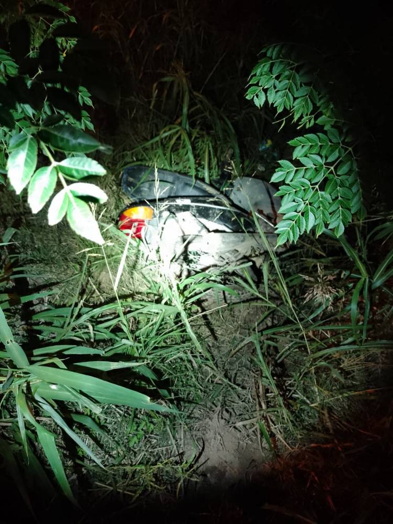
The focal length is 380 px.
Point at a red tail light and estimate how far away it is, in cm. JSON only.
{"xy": [134, 220], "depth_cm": 184.7}
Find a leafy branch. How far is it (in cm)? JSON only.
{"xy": [313, 152], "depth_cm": 124.7}
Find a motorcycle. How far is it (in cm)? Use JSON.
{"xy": [199, 219], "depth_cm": 191.6}
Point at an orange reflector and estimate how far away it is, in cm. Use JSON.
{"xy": [139, 213], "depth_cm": 193.1}
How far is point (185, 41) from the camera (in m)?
2.236
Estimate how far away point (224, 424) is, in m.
1.411
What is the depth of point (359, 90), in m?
1.215
